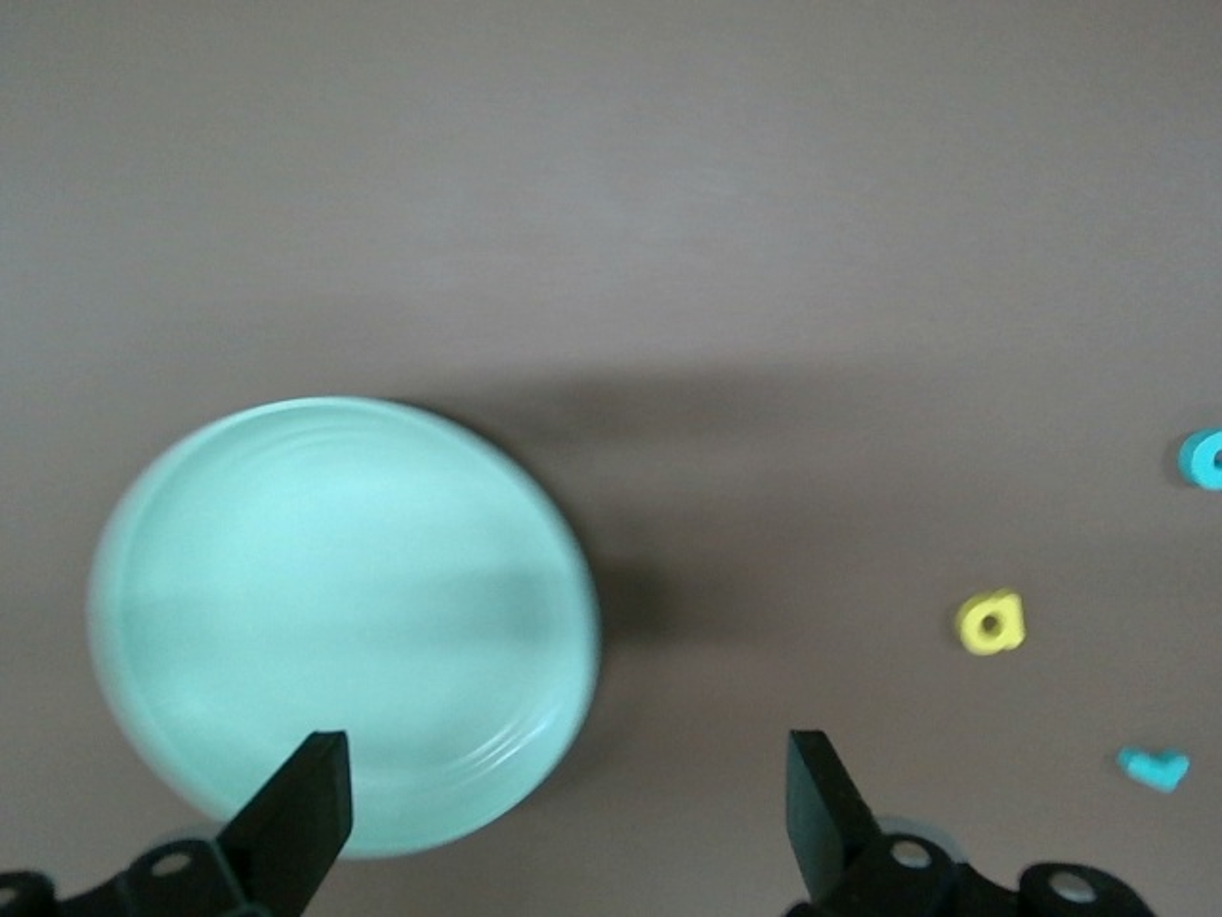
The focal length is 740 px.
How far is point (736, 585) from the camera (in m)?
0.325
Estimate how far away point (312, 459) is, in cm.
30.3
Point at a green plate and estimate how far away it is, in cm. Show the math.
Location: (344, 621)
Edge pixels: (98, 552), (592, 692)
Size in pixels = sqrt((592 - 98)^2 + (692 - 552)^2) = 513 px
Real size ≈ 22.5 cm
Distance from the camera = focal length * real size / size in pixels = 740 * 22.5 / 513 = 32.5 cm
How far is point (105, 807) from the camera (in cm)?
34.7
